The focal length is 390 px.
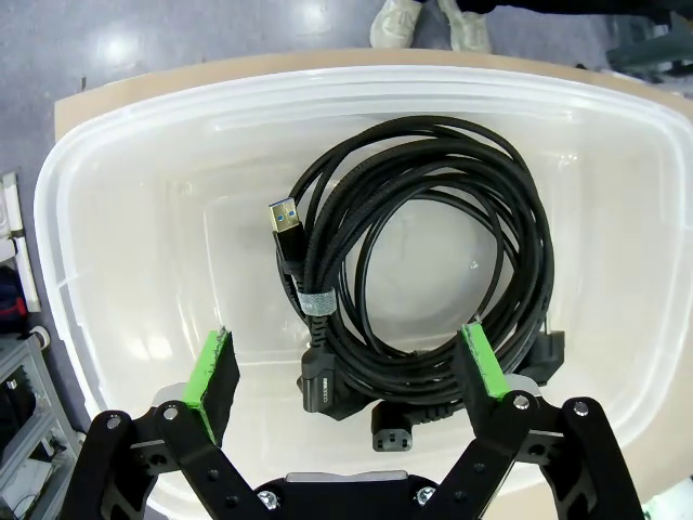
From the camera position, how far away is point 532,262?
0.23 m

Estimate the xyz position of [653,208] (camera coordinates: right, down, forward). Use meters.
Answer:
(0.186, -0.035, 0.184)

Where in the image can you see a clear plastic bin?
[109,152]

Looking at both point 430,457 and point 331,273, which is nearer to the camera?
point 331,273

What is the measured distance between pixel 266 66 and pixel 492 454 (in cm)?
23.2

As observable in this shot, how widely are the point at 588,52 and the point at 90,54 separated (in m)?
1.62

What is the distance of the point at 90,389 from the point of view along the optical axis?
14.7cm

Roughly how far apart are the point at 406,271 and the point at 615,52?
52.36 inches

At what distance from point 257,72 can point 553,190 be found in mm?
215

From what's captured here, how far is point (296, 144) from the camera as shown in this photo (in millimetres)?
217

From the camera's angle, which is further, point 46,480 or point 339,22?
point 46,480

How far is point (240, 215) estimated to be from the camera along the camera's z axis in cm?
23.6

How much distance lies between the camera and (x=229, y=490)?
0.07 metres

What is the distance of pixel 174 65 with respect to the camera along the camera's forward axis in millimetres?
964

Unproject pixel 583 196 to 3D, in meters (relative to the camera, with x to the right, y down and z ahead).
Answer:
(0.169, -0.050, 0.243)

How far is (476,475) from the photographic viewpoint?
2.94 inches

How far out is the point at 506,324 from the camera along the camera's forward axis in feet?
0.79

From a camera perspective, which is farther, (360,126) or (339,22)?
(339,22)
